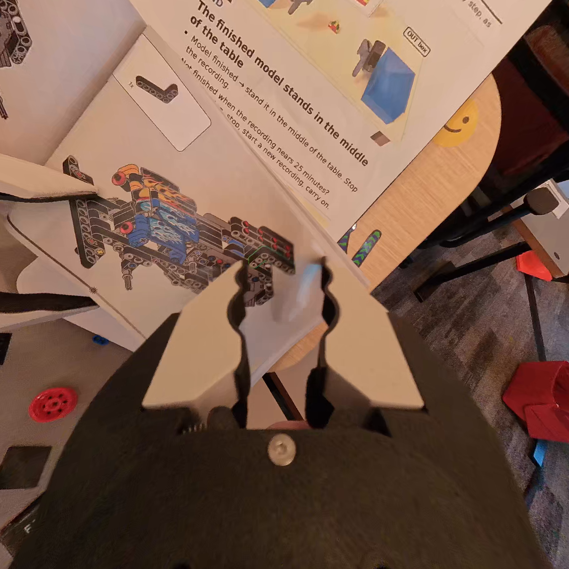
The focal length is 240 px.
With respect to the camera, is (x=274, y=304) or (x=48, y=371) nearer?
(x=274, y=304)

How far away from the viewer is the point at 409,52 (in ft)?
0.395

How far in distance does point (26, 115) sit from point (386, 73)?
0.597ft

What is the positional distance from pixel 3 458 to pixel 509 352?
2.529m

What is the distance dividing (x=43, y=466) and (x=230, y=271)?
0.300m

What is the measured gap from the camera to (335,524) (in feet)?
0.132

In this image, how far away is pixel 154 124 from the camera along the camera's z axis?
112mm

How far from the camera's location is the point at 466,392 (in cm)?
6.5

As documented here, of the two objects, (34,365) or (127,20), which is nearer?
(127,20)

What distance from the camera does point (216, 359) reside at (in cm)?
7.3

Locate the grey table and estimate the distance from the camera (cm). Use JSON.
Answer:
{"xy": [92, 369], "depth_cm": 27.1}

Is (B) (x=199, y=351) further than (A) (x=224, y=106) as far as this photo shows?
No

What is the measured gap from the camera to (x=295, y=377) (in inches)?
14.15

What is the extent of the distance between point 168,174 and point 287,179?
2.44 inches

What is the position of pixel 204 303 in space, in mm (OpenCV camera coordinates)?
(-32, 7, 96)

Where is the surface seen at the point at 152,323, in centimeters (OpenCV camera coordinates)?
(-7.7, 2.3, 13.9)

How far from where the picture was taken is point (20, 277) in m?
0.271

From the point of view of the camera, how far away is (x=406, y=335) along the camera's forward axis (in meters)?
0.083
